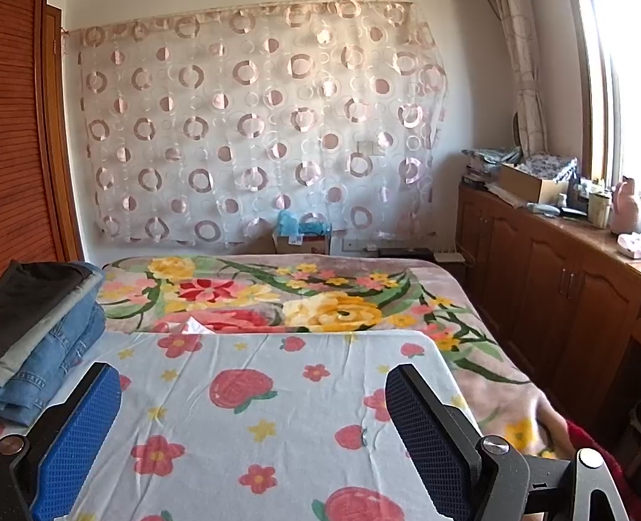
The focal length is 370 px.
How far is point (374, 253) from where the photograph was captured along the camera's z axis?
2170 millimetres

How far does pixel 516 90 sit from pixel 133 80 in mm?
2182

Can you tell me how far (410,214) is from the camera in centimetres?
220.4

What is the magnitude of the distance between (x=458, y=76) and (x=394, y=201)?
861mm

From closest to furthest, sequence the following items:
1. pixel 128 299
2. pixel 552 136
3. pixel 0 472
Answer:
pixel 0 472 < pixel 128 299 < pixel 552 136

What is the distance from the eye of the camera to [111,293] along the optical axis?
1209 mm

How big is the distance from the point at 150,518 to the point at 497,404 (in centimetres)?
75.5

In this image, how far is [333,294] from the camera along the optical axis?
4.329 feet

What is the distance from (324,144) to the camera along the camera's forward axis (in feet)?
6.81

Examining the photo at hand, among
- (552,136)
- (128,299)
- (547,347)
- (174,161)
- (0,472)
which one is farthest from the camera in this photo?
(174,161)

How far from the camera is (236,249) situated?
223.9 cm

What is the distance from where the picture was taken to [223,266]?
150.7 cm

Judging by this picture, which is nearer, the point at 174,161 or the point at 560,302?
the point at 560,302

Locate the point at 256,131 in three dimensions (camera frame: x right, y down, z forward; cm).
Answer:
(-33.6, -72.0, 202.9)

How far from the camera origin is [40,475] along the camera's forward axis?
0.06 metres

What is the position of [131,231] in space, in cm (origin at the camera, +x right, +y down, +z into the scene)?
(-115.4, -18.3, 216.1)

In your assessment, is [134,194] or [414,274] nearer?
[414,274]

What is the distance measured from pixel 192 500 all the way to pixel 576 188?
1.92 m

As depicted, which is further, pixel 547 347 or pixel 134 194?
pixel 134 194

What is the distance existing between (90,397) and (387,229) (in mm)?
2198

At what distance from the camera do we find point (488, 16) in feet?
6.02

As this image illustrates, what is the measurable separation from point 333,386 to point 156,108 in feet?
6.65

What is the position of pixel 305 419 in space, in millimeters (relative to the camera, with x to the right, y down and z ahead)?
(-13, 179, 409)
